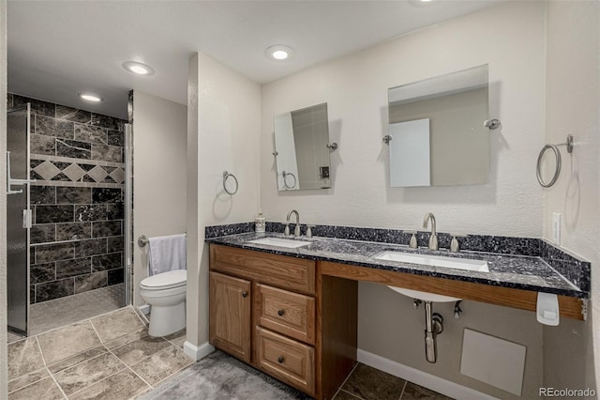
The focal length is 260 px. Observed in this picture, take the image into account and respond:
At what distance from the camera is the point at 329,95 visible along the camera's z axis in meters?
2.10

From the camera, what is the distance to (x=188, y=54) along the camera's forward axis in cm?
201

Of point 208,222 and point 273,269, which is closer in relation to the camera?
point 273,269

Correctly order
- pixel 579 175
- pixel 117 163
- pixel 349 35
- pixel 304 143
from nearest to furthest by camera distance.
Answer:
pixel 579 175
pixel 349 35
pixel 304 143
pixel 117 163

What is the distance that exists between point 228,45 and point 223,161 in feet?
2.82

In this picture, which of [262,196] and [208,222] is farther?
[262,196]

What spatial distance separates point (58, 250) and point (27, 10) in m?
2.57

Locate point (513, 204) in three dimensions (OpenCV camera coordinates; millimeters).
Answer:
(1184, 23, 1428)

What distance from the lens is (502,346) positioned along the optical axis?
1.43 m

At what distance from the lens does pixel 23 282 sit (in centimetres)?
220

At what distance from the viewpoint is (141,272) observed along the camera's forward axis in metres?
2.74

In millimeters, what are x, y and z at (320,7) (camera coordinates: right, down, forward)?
(119, -1132, 1519)

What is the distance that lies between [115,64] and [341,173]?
2071mm

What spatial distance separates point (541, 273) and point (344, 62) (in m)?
1.80

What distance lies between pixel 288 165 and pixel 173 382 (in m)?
1.78

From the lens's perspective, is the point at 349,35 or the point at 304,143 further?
the point at 304,143

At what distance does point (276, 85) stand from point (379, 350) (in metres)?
2.35

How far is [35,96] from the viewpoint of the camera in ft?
9.16

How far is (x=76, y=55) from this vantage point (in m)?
2.00

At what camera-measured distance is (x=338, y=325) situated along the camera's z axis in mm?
1646

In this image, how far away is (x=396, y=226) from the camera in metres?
1.79

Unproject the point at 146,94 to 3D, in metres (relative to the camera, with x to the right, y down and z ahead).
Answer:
(-1.64, -1.13, 2.76)

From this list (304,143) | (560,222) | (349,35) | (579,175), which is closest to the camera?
(579,175)
